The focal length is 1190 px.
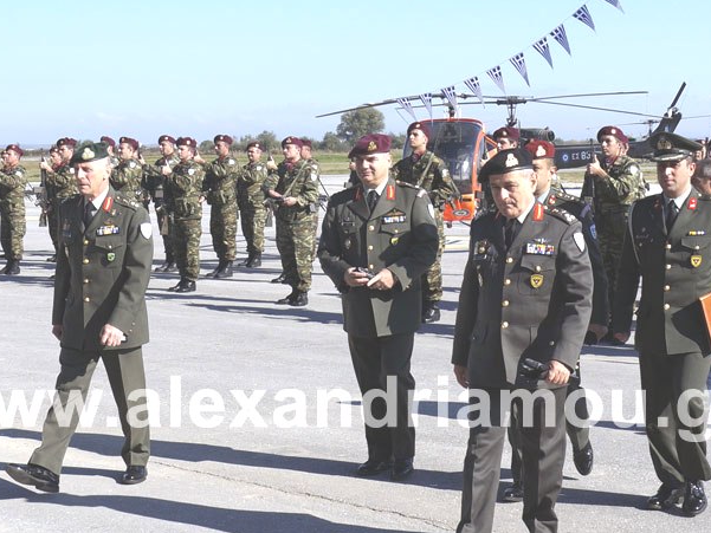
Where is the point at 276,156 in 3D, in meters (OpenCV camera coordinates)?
(-4.39, -6.09, 65.51)

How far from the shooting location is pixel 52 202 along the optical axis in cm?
1821

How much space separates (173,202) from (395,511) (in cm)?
1145

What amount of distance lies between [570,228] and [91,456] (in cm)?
344

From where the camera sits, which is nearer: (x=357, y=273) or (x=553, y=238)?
(x=553, y=238)

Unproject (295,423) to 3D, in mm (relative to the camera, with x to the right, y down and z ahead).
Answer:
(-412, 1074, 8110)

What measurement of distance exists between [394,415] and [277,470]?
78 cm

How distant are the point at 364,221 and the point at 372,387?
97cm

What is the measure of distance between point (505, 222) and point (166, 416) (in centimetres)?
374

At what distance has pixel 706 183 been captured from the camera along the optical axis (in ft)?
25.1

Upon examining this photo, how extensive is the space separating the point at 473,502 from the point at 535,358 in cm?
71

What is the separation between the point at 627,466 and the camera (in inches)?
275

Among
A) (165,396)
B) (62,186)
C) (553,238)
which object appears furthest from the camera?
(62,186)

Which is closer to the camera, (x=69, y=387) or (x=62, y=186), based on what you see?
(x=69, y=387)

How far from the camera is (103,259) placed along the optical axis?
21.4 ft

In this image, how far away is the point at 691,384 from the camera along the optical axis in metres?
6.07

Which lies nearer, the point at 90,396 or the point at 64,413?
the point at 64,413

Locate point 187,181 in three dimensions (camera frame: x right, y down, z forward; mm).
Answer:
(-2411, -1222, 16985)

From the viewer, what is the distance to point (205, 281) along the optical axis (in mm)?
17213

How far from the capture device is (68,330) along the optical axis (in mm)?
6588

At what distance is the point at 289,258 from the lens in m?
15.0

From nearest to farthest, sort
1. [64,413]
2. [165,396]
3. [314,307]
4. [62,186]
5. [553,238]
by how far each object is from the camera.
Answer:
[553,238] → [64,413] → [165,396] → [314,307] → [62,186]

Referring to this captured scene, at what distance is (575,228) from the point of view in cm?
546
